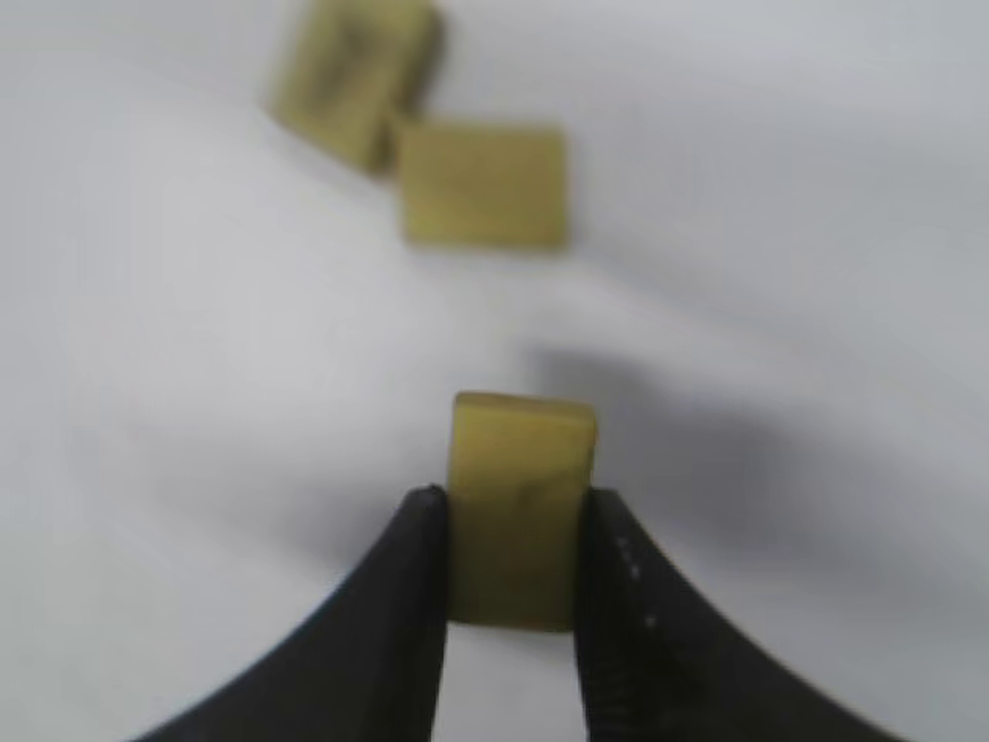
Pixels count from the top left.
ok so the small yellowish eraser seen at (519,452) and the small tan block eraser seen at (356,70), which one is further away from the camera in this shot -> I'd go with the small tan block eraser.
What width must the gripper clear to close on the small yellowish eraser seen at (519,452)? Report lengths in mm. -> That'd be about 19 millimeters.
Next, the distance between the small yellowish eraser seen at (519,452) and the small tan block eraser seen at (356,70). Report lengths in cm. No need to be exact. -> 10 centimeters
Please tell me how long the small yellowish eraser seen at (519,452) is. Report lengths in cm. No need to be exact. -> It measures roughly 3 centimeters.
